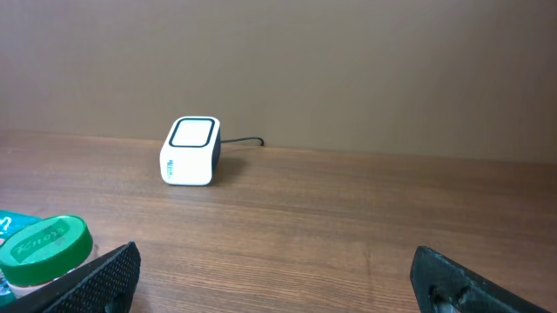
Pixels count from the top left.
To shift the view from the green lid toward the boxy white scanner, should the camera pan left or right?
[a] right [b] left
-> [a] right
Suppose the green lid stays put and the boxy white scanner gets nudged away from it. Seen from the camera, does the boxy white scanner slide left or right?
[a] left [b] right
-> [b] right
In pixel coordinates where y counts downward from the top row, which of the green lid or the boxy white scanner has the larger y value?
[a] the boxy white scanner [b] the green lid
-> [b] the green lid
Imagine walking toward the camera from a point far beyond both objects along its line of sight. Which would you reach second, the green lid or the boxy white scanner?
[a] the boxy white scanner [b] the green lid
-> [b] the green lid
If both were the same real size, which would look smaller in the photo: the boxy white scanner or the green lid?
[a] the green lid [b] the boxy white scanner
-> [b] the boxy white scanner
